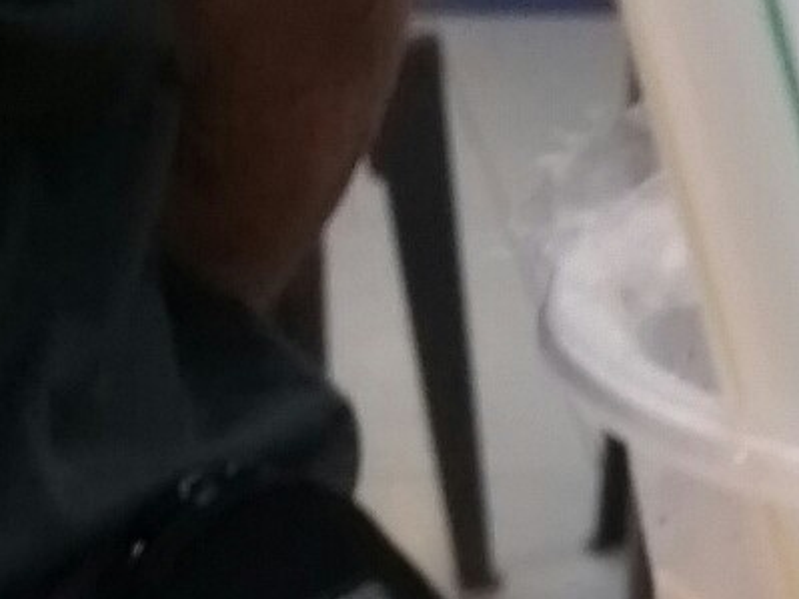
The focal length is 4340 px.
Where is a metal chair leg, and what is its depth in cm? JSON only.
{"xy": [437, 297], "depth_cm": 197.5}
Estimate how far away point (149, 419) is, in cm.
125.2
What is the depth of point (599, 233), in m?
0.836
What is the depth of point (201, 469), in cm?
123.7
